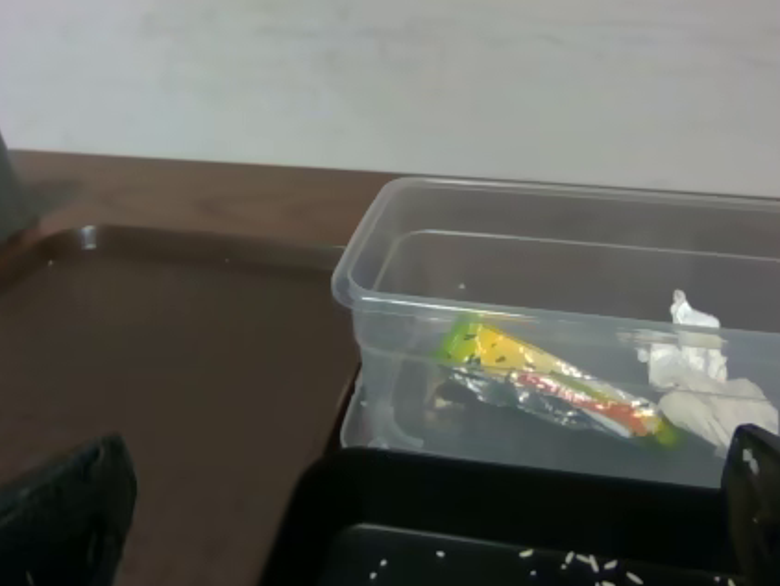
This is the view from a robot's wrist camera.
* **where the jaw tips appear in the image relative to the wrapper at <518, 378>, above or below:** below
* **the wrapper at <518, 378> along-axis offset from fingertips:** 16.4 centimeters
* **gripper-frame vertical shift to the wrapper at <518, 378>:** down 9.6 centimeters
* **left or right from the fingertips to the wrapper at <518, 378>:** right
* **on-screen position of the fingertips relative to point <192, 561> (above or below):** above
